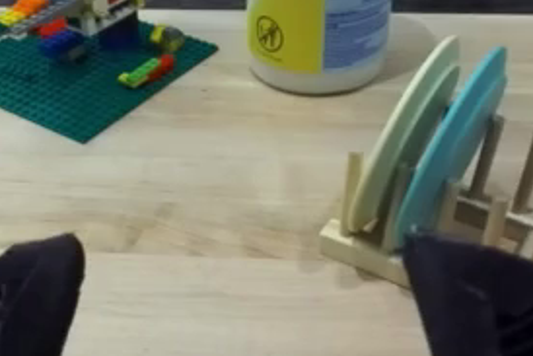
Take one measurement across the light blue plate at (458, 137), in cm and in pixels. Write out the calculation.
Physical size ≈ 10.3 cm
Edges: (398, 242), (505, 57)
Size in pixels = sqrt((505 - 398)^2 + (242 - 57)^2) = 214 px
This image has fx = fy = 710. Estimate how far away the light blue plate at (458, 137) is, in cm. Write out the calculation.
Distance from the camera = focal length * physical size / size in pixels = 710 * 10.3 / 214 = 34.2 cm
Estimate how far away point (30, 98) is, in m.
0.529
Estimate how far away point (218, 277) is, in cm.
39.0
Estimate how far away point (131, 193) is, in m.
0.448
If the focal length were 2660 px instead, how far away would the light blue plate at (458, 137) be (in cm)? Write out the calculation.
Distance from the camera = focal length * physical size / size in pixels = 2660 * 10.3 / 214 = 128.0 cm
